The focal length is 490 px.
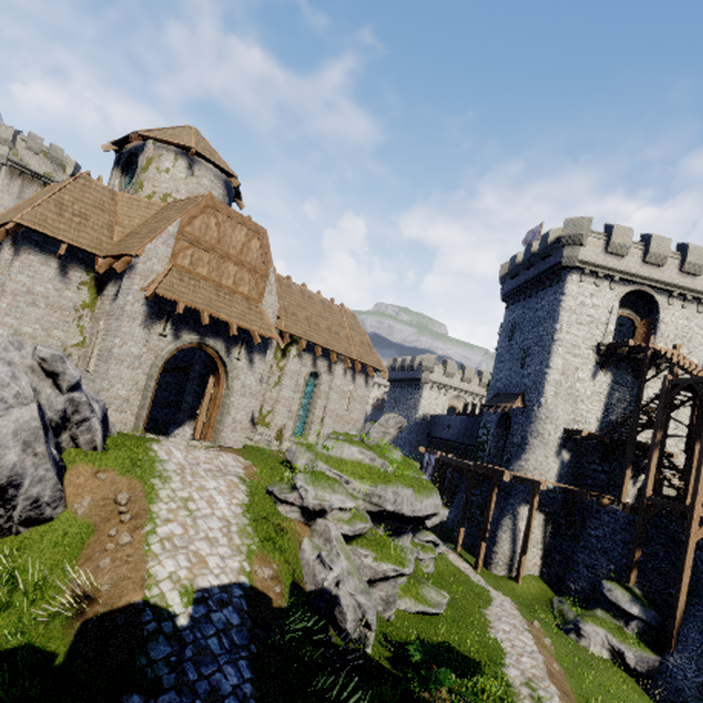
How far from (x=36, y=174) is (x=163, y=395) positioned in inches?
1603

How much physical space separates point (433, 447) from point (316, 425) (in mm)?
22270

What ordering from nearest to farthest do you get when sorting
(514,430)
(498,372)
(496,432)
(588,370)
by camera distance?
(588,370) < (514,430) < (496,432) < (498,372)

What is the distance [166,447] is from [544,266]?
29.8 m

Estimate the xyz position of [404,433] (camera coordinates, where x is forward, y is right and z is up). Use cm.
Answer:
(6056, 633, -1019)

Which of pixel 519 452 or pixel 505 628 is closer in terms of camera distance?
pixel 505 628

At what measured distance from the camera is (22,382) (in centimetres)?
1079

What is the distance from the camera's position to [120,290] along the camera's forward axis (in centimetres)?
1673

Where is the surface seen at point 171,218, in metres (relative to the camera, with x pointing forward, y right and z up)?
(17.60, -6.59, 4.79)

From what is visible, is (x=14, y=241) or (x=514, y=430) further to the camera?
(x=514, y=430)

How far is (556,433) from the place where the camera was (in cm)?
3136

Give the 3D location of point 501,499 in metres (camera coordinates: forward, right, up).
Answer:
(32.85, 9.78, -9.84)

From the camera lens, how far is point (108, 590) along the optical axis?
32.5ft

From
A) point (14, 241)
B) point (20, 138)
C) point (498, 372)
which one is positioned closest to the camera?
point (14, 241)

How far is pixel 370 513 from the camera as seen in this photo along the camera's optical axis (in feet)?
57.2

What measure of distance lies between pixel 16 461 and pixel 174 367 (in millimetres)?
15989

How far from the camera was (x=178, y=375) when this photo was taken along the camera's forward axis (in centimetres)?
2713

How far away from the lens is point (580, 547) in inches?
1088

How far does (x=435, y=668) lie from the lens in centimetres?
1233

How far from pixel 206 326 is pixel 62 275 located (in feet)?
18.1

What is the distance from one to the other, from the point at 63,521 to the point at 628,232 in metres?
34.8

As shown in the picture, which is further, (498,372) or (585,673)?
(498,372)

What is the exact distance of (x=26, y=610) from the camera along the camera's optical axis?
9.89m
